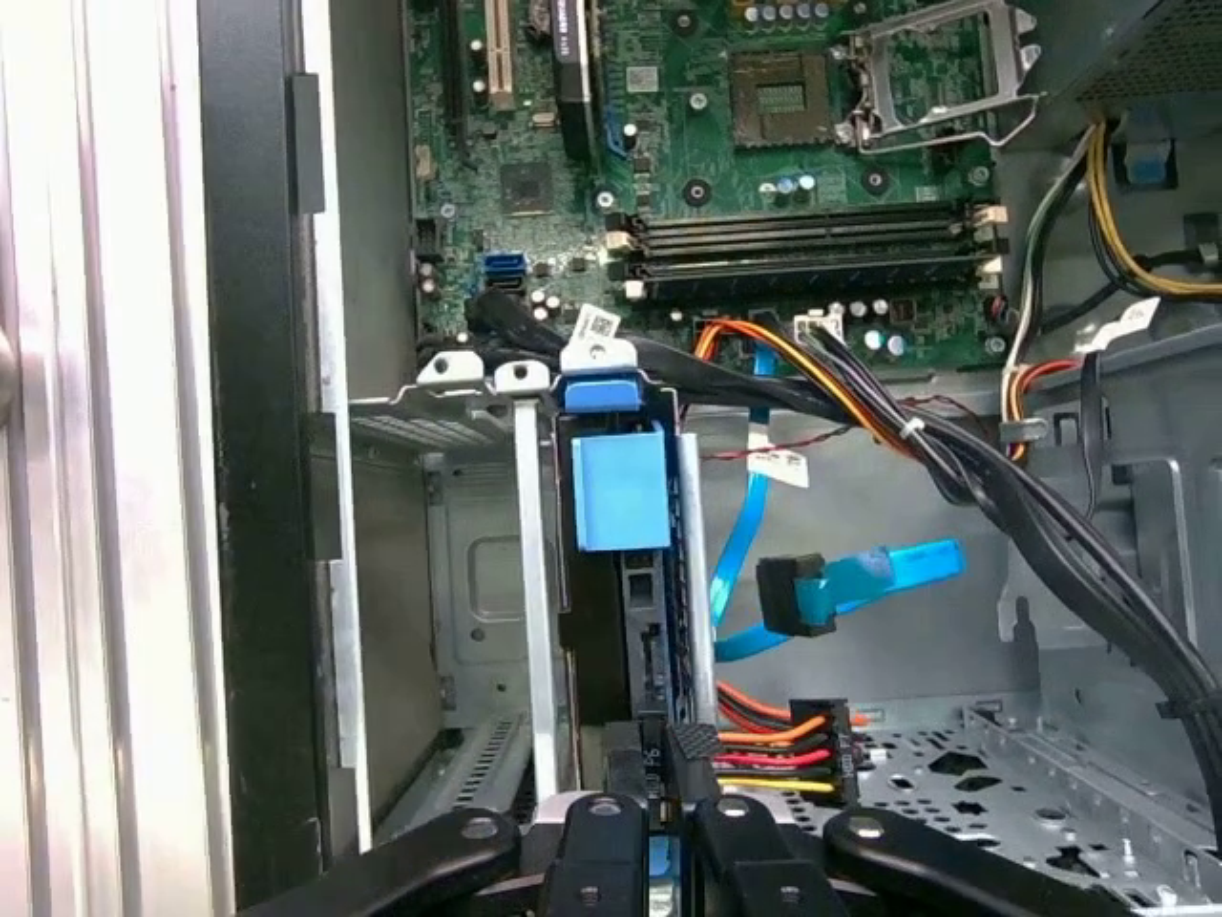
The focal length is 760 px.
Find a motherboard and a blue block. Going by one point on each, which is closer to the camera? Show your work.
Motherboard: at (646, 161), depth ≈ 31.6 cm
Blue block: at (621, 507), depth ≈ 17.2 cm
Compare the depths: 17.2 < 31.6
Closer: blue block
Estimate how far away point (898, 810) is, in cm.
24.2
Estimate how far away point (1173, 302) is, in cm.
28.0
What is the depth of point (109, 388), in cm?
34.0
